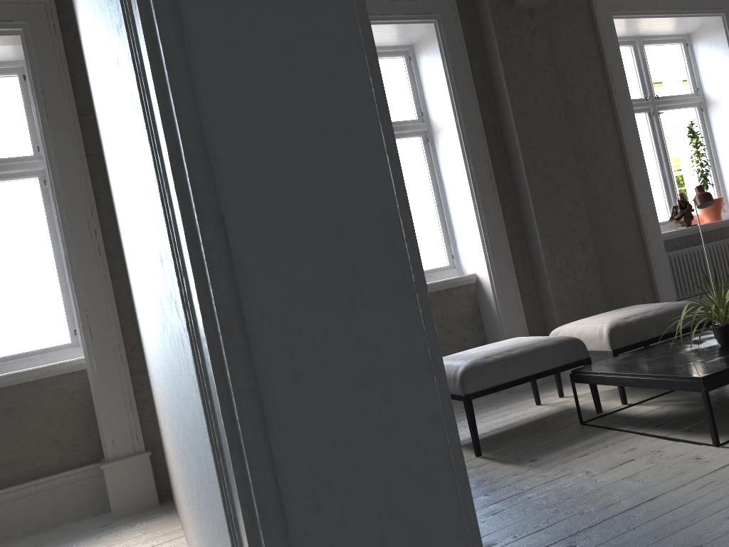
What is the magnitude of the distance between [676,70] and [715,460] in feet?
34.4

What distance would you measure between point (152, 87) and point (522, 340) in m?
3.14

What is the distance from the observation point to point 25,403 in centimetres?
356

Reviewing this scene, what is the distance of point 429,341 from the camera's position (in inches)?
25.2

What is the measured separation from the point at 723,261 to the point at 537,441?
11.6ft

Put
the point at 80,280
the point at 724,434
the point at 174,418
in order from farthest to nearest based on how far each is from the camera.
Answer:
the point at 80,280, the point at 724,434, the point at 174,418

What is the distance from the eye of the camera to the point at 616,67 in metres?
5.26

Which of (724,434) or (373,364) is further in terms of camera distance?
(724,434)

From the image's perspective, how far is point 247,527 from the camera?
59cm

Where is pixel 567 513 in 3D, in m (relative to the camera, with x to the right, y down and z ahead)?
(0.63, 0.86, 2.25)

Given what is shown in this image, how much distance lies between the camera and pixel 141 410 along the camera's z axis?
3590 mm

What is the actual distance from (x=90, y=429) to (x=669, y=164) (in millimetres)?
5283

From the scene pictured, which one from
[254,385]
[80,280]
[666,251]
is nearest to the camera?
[254,385]

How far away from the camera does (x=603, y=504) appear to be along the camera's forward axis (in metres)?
2.26

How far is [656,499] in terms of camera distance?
221 centimetres

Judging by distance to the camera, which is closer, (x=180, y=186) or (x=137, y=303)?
(x=180, y=186)

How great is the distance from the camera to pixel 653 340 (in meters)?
3.70

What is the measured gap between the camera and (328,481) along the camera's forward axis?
569mm

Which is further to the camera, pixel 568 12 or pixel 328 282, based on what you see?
pixel 568 12

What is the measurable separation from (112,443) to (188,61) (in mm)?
3406

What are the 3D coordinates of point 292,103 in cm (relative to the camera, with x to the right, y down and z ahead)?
(-9, -16, 59)

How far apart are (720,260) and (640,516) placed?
4292 mm

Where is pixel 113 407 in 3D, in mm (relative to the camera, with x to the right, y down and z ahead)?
(-1549, 747, 3511)
